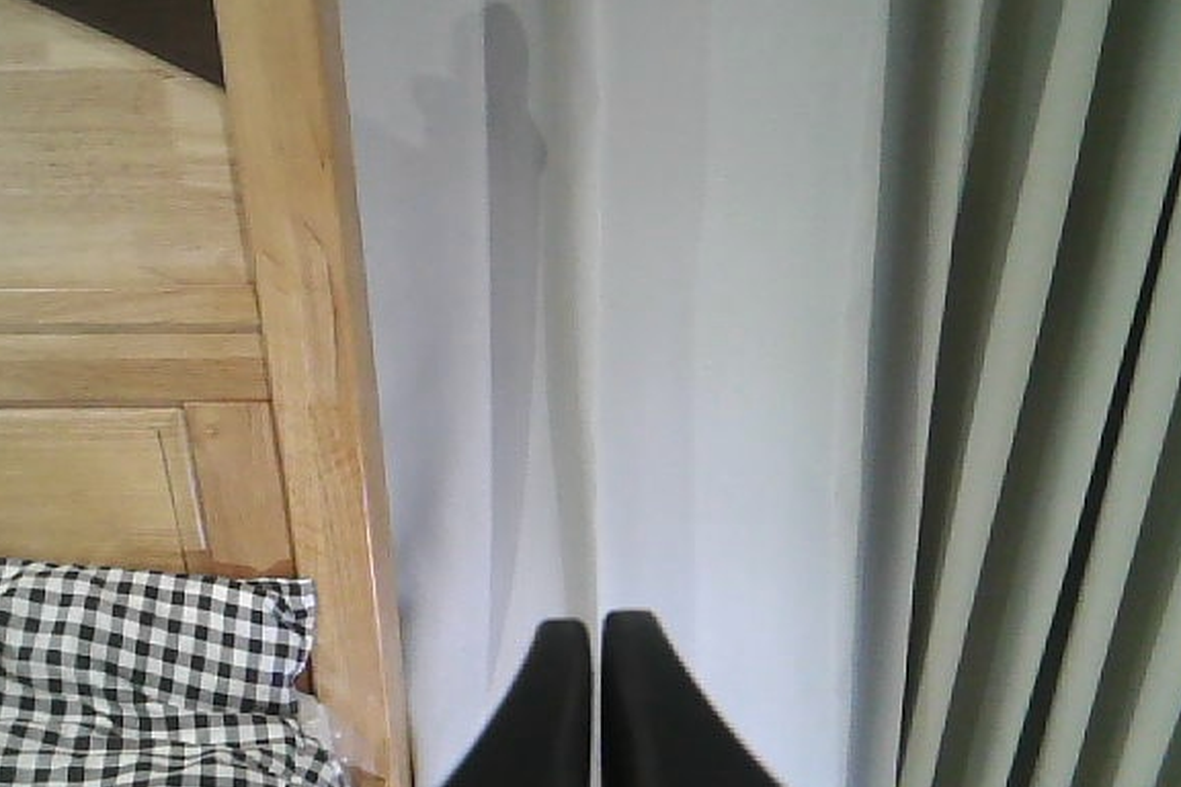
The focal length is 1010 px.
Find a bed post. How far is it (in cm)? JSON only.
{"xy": [277, 29], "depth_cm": 62.6}
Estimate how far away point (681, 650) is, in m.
0.904
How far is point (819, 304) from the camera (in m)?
0.809
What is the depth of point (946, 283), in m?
0.881
